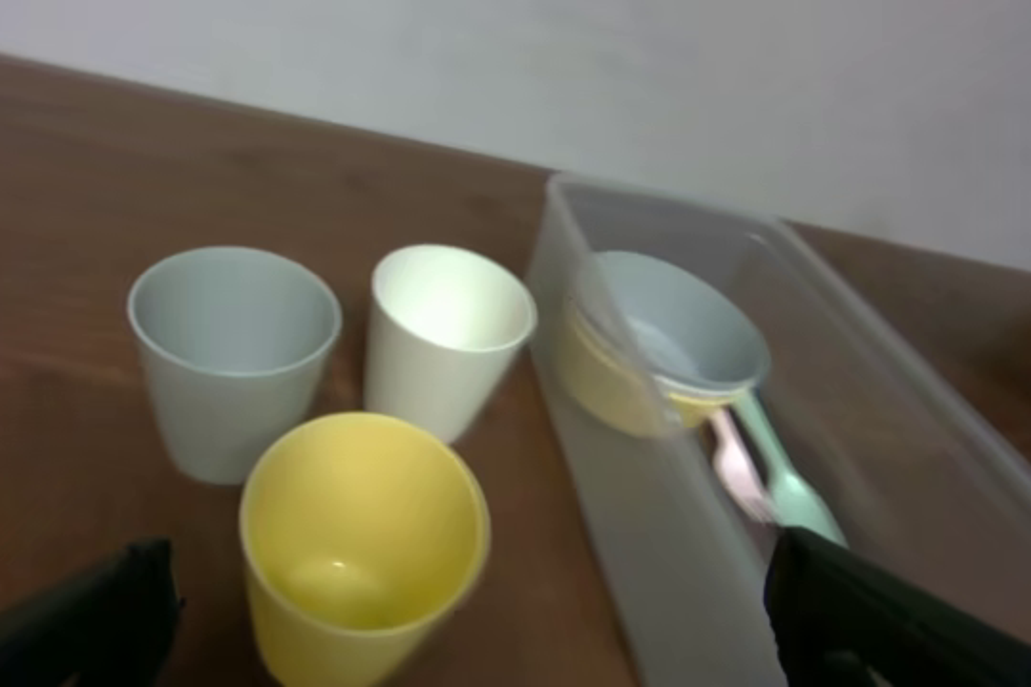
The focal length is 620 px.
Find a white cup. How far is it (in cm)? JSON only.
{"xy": [451, 315], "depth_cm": 32.9}
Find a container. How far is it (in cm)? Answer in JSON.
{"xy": [947, 514], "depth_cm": 31.0}
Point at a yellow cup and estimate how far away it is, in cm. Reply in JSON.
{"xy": [363, 516], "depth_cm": 24.2}
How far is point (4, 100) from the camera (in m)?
0.451
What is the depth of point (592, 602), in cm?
28.6
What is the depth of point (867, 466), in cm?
35.0
